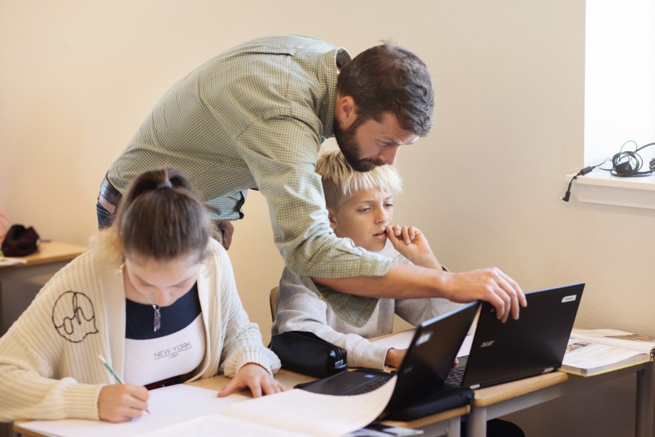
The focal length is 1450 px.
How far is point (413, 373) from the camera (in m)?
2.745
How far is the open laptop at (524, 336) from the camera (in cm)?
291.3
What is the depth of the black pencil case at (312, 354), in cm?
303.8
